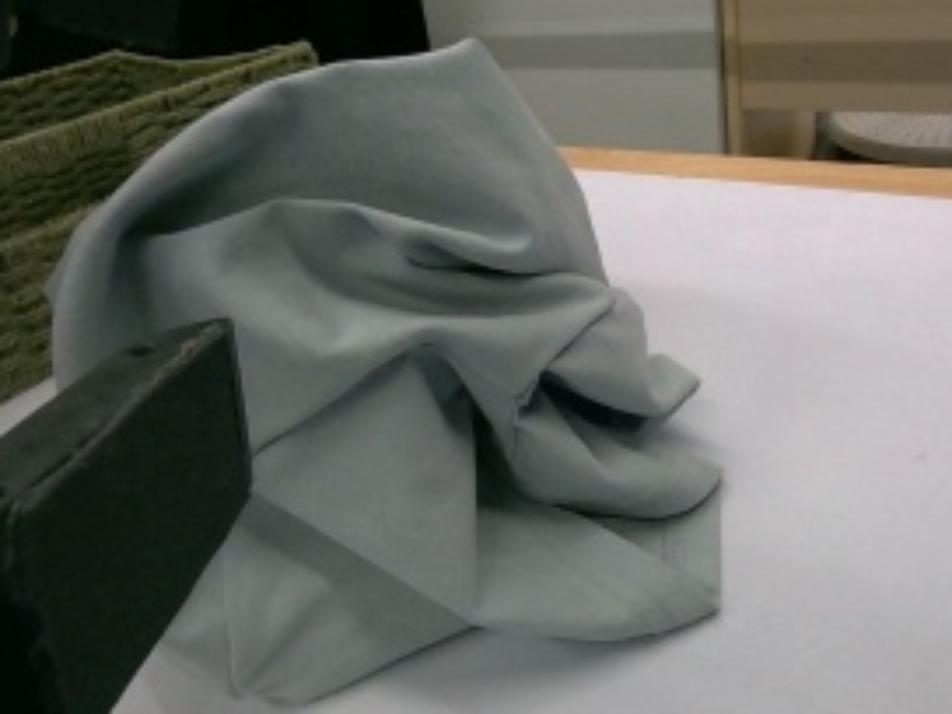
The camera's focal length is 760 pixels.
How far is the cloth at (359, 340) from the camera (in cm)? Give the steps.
Actual size ~ 16.6 cm
Endpoints: (257, 88), (476, 626)
Size in pixels = sqrt((476 - 257)**2 + (626 - 88)**2) = 581 px
Depth = focal length * actual size / size in pixels = 760 * 16.6 / 581 = 21.7 cm
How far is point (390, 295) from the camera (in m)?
0.224
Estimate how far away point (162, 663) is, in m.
0.233
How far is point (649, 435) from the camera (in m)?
0.292
